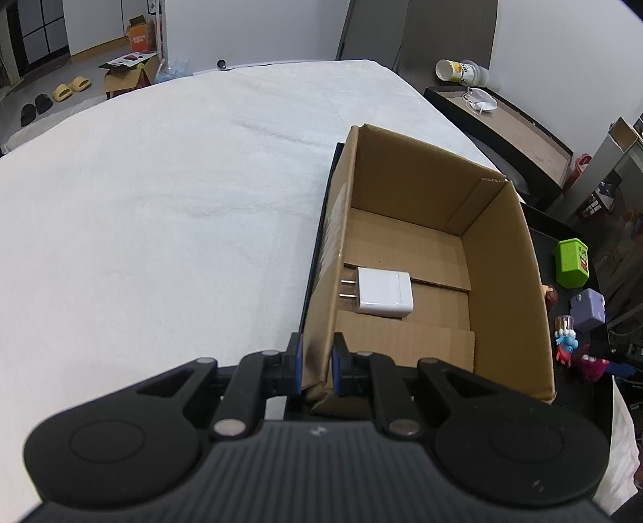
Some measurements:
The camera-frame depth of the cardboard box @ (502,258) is twenty-two centimetres.
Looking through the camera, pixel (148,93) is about thirty-seven centimetres away.
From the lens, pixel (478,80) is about sixty-two centimetres away.
